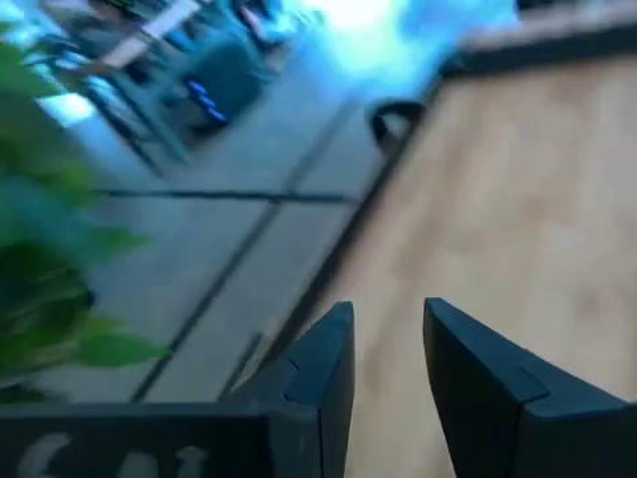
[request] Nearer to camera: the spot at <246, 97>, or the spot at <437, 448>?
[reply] spot at <437, 448>
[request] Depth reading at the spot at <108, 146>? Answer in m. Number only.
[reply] 4.69
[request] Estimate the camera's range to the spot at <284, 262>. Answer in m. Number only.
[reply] 2.05
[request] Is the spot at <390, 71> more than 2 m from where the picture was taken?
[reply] Yes
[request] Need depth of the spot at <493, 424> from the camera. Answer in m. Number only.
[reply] 0.06
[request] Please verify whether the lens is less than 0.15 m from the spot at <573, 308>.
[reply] No
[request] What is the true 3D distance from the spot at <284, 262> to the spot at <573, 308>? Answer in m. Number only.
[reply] 1.72
